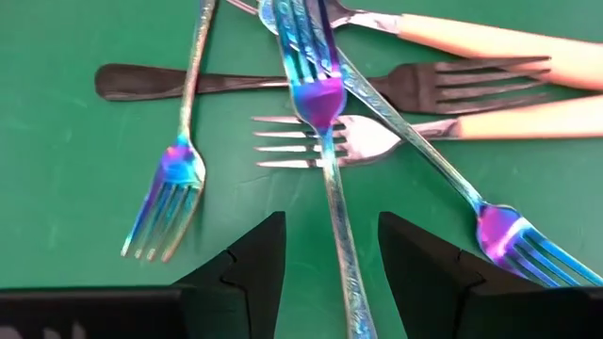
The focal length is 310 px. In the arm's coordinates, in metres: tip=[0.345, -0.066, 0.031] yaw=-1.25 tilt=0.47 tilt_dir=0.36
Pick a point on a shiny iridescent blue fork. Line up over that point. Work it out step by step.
Shiny iridescent blue fork: pixel (324, 141)
Where the gripper would land: (328, 222)
Gap right in the image ≈ -0.003 m
Gap up in the image ≈ 0.037 m
Image right, in the arm's axes = (cos(yaw), sin(yaw)) = (cos(-1.25), sin(-1.25)) = (0.315, -0.949)
Image up, in the arm's axes = (-sin(yaw), cos(yaw)) = (0.949, 0.315)
Move = gap right × image right + gap up × image up = -0.003 × (0.315, -0.949) + 0.037 × (0.949, 0.315) = (0.034, 0.015) m
New position = tip + move = (0.345, -0.066) + (0.034, 0.015) = (0.379, -0.051) m
Length of the move = √(0.034² + 0.015²) = 0.037 m
Lined up before the move (within 0.02 m)? 0.037 ≥ 0.02, so no
